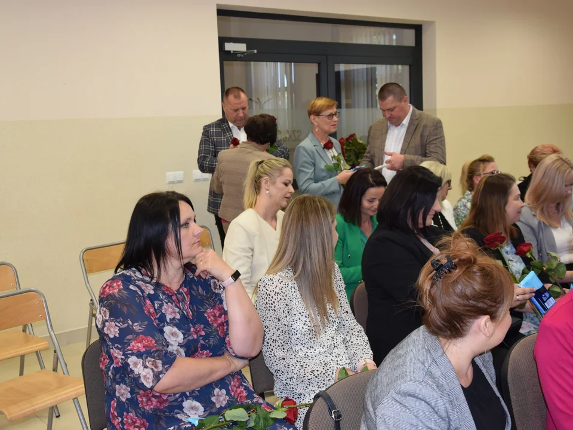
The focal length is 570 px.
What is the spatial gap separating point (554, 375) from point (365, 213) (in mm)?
1839

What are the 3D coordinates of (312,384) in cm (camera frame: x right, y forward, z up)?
(10, 221, -66)

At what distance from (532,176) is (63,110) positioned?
357 cm

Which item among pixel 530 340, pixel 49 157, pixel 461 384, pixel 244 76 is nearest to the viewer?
pixel 461 384

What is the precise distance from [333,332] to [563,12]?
298 inches

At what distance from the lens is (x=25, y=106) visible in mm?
4350

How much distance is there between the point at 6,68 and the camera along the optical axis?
4.24 meters

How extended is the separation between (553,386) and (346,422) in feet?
2.05

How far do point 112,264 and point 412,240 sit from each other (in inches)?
86.0

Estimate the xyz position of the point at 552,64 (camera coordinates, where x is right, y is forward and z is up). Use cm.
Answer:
(376, 806, 213)

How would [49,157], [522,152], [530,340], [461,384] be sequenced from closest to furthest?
[461,384]
[530,340]
[49,157]
[522,152]

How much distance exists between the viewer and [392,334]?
8.42 ft

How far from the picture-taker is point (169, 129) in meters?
4.97

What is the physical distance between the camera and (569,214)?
11.3ft

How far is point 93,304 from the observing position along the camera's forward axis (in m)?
3.69

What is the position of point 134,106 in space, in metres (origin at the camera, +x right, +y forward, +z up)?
(-1.26, 4.78, 0.90)

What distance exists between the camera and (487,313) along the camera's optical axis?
153 centimetres

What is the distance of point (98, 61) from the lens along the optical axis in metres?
4.60

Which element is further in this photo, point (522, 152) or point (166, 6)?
point (522, 152)

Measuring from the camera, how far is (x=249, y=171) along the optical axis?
343cm

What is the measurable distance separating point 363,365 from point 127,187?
3097mm

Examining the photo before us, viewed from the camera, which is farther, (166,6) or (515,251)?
(166,6)

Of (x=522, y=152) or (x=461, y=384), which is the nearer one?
(x=461, y=384)
